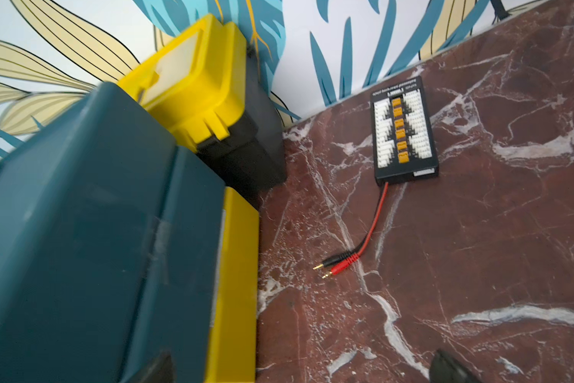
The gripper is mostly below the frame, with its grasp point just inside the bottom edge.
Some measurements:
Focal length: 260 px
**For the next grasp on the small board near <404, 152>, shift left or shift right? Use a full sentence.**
Relative to the end effector, the small board near <404, 152> falls on the right.

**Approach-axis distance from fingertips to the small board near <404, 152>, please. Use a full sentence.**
In the gripper's forward direction, the gap from the tips to the small board near <404, 152> measures 237 millimeters.

